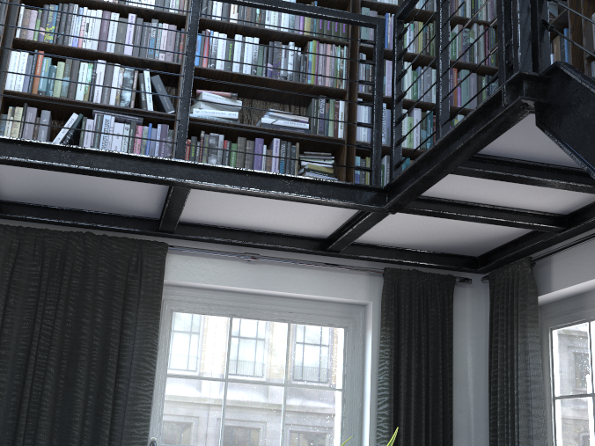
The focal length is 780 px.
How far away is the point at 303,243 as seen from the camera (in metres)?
4.17

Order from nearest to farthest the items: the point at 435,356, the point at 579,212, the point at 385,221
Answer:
the point at 579,212 → the point at 385,221 → the point at 435,356

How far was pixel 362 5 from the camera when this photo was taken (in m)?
4.43

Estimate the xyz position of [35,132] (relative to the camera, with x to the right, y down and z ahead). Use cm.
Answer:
(-128, -44, 375)

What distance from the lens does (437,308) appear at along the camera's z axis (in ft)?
13.8

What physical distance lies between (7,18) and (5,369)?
5.73 feet

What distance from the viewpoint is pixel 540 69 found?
2358 mm

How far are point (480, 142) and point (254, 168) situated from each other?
1.62m

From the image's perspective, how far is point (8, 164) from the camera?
10.0 ft

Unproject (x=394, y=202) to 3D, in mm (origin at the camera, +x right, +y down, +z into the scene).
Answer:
(405, -85, 3271)

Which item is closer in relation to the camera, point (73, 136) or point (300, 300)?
point (73, 136)

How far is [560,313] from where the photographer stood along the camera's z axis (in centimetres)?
390

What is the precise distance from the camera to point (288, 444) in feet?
13.4

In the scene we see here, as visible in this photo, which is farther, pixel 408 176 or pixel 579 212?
pixel 579 212

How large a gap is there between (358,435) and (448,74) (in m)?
2.09

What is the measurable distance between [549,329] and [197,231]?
6.07ft

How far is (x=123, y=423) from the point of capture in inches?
144

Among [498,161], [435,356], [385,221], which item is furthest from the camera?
[435,356]

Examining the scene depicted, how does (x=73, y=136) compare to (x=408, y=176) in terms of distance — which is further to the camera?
(x=73, y=136)

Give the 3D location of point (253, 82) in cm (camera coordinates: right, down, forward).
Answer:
(-23, -75, 416)

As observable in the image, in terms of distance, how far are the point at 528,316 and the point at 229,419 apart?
1.58 meters

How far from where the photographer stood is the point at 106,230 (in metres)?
3.98

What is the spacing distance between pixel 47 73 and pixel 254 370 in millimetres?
1862
